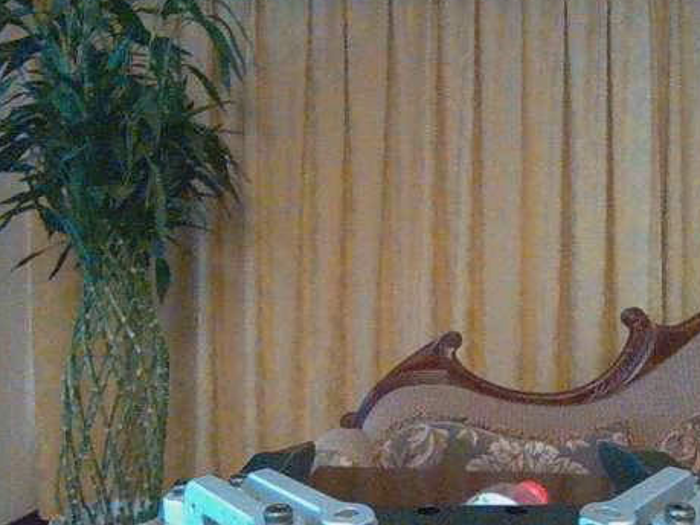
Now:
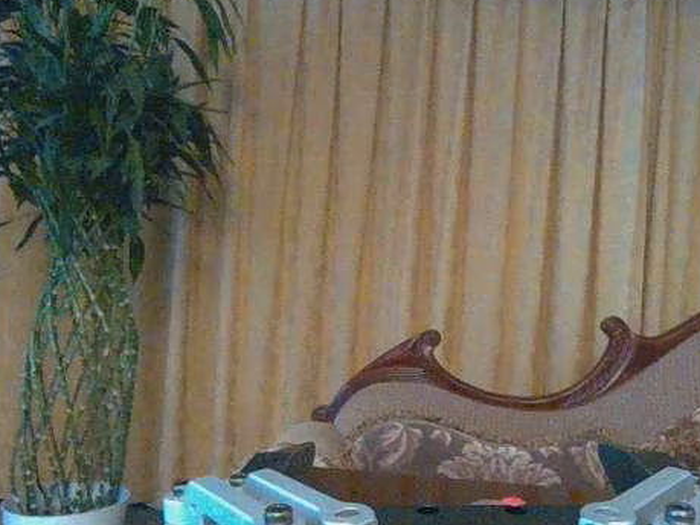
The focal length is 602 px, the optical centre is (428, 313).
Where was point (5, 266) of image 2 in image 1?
[39, 295]
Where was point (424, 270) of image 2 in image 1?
[443, 274]
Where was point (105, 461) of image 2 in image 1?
[145, 477]
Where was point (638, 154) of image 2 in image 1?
[648, 145]
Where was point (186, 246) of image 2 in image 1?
[210, 265]
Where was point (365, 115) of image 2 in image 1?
[375, 125]
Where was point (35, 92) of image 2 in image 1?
[59, 127]
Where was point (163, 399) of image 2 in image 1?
[196, 415]
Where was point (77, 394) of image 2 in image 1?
[113, 414]
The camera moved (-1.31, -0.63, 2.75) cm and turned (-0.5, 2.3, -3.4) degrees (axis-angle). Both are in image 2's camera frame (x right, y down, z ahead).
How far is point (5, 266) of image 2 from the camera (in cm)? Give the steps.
In image 1: (39, 295)
Lens distortion: small
Corrected for the turn = (39, 295) rotated by (0.5, -2.3, 3.4) degrees = (6, 265)
Disparity in x = 6 − 5 = 1 px, too small to triangulate
Estimated depth ≈ 242.0 cm
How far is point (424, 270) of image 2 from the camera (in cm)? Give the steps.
In image 1: (443, 274)
Lens distortion: small
Corrected for the turn = (443, 274) rotated by (0.5, -2.3, 3.4) degrees = (421, 269)
Disparity in x = 421 − 424 = -3 px, too small to triangulate
Estimated depth ≈ 236.8 cm
